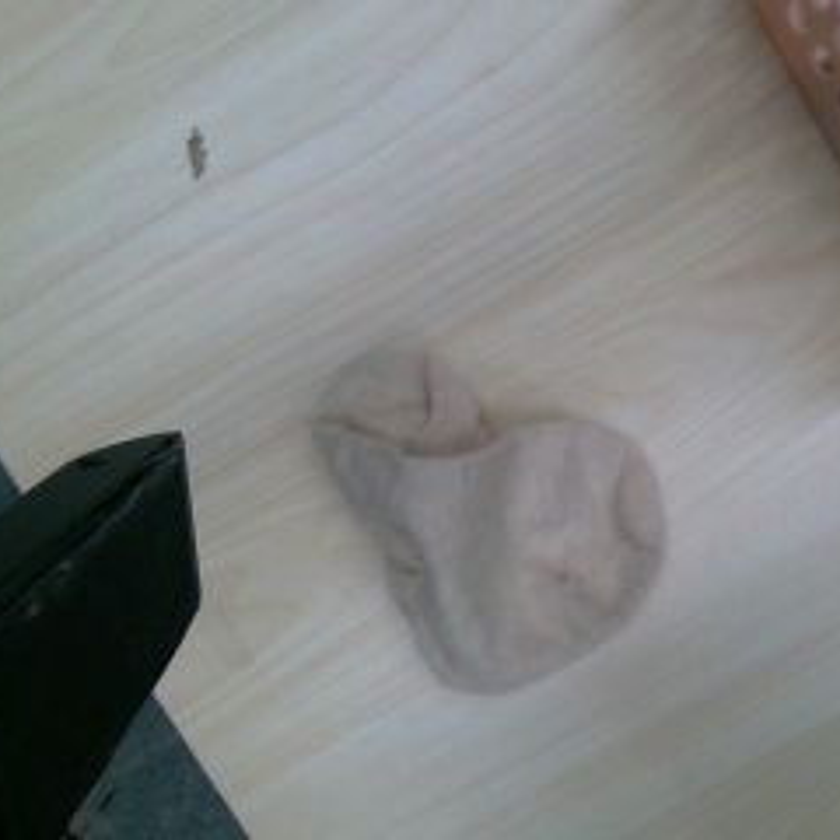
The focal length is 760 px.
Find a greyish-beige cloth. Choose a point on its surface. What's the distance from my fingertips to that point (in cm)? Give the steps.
Where the fingertips would meet: at (558, 470), depth ≈ 11.4 cm
Greyish-beige cloth: at (512, 516), depth ≈ 25.6 cm
Forward = object depth − fingertip depth = 25.6 − 11.4 = 14.2 cm
Right of the fingertips ≈ -0.3 cm
Down from the fingertips ≈ 2.5 cm
Distance = √(forward² + right² + down²) = √(14.2² + (-0.3)² + 2.5²) = 14.4 cm
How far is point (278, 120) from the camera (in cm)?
24.5
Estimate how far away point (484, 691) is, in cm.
26.3
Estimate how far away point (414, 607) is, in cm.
25.8
